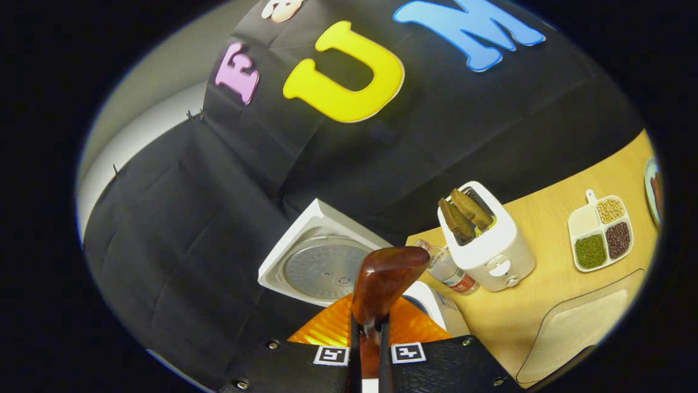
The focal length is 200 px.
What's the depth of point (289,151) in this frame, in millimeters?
663 millimeters from the camera.
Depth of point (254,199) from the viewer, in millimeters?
It's roughly 851 millimeters from the lens.
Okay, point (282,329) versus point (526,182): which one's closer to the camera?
It looks like point (526,182) is nearer.
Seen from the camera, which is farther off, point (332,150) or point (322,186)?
Farther: point (322,186)
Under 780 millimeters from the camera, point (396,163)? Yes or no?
yes
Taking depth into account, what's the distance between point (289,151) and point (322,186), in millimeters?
Somewhere around 186 millimeters.
